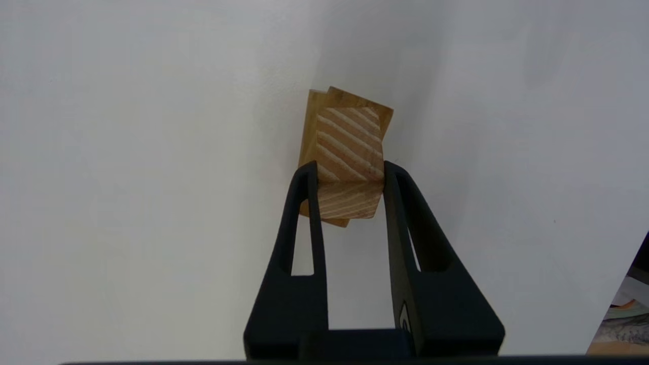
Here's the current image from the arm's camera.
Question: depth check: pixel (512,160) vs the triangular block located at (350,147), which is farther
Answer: Pixel (512,160)

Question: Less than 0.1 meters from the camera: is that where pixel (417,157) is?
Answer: Nope

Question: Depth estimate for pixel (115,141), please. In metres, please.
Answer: 0.180 meters

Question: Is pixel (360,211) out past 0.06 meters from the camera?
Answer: Yep

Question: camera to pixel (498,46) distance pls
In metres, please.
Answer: 0.171 meters

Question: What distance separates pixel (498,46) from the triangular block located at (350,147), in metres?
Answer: 0.110 meters

